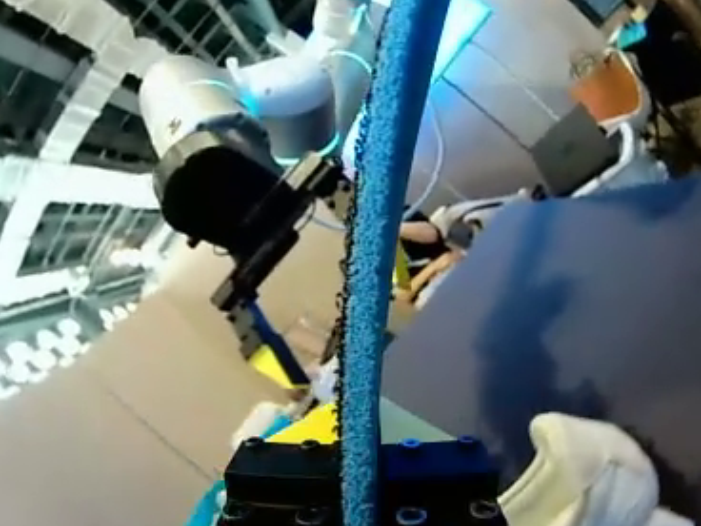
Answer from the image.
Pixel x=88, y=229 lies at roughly 19.5 feet from the camera.
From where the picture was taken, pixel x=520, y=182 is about 6.7 feet away.
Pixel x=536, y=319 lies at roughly 1.6 feet from the camera.
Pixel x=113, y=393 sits 6.8 feet from the camera.
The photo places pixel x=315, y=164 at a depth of 0.8 feet.
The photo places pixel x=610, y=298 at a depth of 1.2 feet.
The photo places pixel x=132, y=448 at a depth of 6.3 feet.
